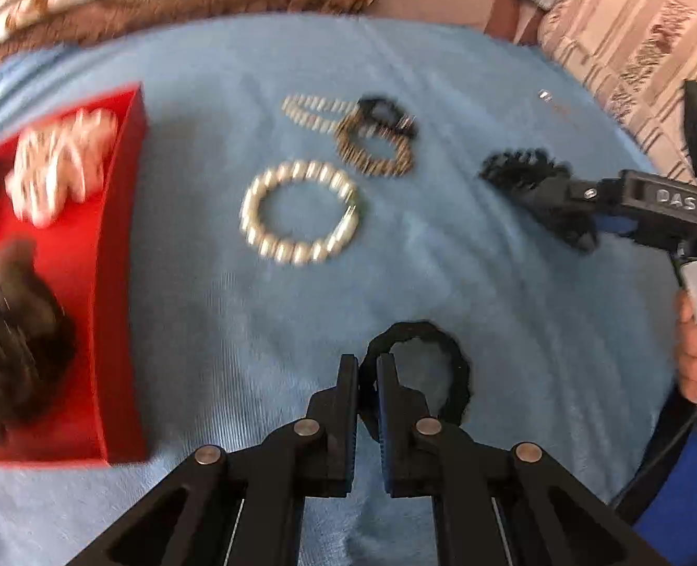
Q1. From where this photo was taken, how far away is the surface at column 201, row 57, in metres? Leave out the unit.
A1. 0.243

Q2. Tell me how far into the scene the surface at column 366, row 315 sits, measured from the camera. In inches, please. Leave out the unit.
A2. 5.8

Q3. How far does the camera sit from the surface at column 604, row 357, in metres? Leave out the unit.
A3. 0.157

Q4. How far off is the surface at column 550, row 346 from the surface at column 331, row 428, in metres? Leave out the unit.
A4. 0.143

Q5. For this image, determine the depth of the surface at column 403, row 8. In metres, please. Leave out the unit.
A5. 0.397

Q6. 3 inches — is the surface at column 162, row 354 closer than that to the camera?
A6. no

